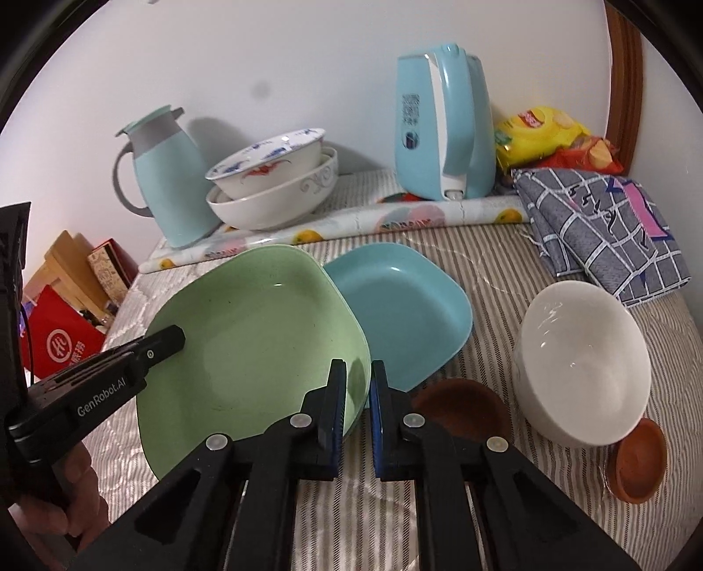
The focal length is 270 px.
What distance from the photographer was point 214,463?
5.5 cm

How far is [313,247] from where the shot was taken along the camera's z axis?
0.320 m

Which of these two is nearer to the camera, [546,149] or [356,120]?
[546,149]

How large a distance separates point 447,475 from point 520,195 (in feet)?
1.042

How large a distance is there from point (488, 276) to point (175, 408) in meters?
0.291

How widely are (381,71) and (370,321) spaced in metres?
0.380

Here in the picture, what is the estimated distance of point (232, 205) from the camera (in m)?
0.280

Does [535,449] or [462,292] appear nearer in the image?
[535,449]

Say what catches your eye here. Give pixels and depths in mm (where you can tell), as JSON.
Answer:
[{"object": "folded checked cloth", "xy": [606, 228]}, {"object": "brown saucer", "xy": [465, 408], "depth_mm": 164}, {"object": "blue plate", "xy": [408, 316], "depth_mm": 231}, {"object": "blue kettle", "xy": [443, 123]}, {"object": "white bowl", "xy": [584, 364], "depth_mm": 171}]

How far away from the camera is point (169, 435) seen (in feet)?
0.411

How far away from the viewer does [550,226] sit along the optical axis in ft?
0.757

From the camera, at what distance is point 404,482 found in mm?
153

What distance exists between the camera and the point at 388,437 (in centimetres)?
7.3

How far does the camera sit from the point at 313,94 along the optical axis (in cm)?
33.7

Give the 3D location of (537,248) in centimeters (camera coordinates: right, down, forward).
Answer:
(21.0, -5.9, 26.1)

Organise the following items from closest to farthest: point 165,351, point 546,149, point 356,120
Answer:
point 165,351 < point 546,149 < point 356,120

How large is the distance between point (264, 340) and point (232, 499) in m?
0.117

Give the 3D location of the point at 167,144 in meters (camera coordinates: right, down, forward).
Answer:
(-0.283, -0.231, 0.280)
